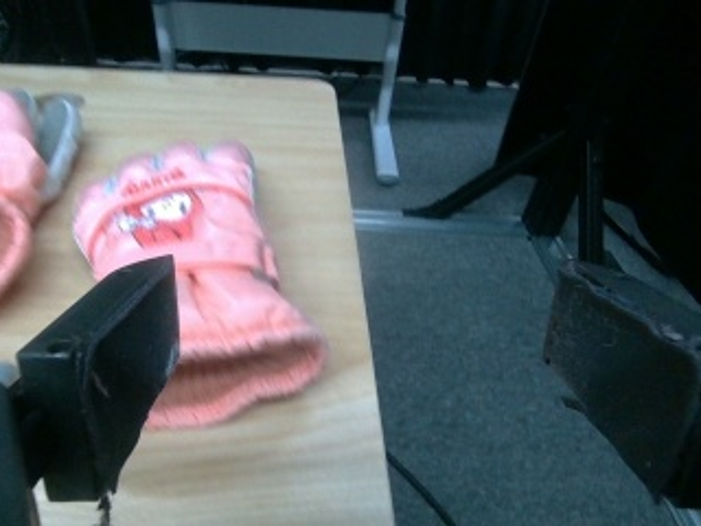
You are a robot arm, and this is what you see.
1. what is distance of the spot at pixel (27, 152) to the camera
25 centimeters
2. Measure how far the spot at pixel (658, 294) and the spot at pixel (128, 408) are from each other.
9 centimeters
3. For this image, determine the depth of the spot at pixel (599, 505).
81 centimeters
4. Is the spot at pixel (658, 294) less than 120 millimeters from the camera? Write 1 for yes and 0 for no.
1
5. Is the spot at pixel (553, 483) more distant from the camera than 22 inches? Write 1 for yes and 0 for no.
1
